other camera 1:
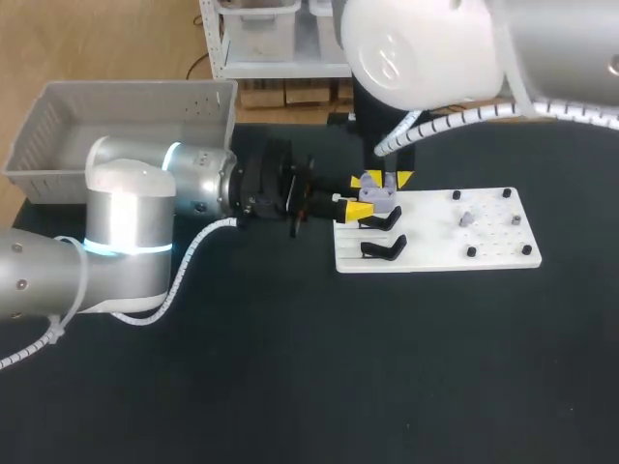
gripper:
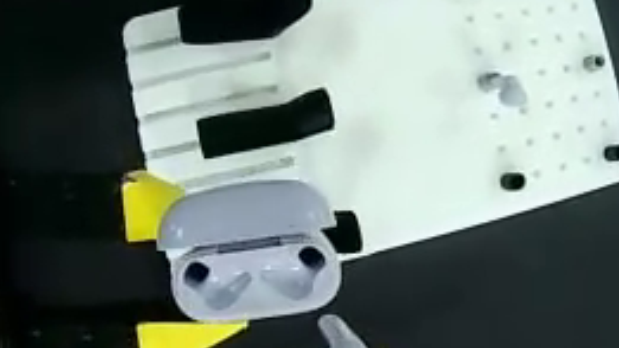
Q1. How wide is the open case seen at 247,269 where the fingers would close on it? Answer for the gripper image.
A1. roughly 4.7 centimeters

